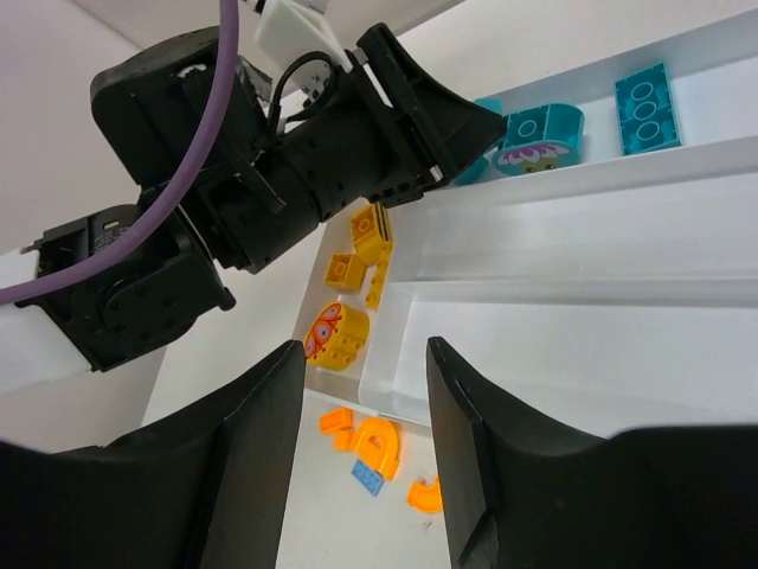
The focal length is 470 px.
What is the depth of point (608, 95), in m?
0.339
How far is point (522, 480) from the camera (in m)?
0.050
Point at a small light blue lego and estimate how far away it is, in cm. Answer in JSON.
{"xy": [648, 127], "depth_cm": 29.1}
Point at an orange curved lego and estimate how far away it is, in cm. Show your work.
Position in the image: (424, 498)
Edge pixels: (421, 482), (426, 512)
Apparent size = sqrt((426 - 421)**2 + (512 - 482)**2) = 30 px
Physical size ~ 2.0 cm
Distance from the camera = focal length * physical size / apparent size = 470 * 2.0 / 30 = 31.3 cm
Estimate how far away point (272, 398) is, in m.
0.108
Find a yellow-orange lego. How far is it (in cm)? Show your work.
Position in the image: (338, 334)
Edge pixels: (322, 367), (351, 308)
Apparent size = sqrt((351 - 322)**2 + (367 - 308)**2) = 66 px
Physical size ~ 5.8 cm
Distance from the camera = focal length * physical size / apparent size = 470 * 5.8 / 66 = 41.3 cm
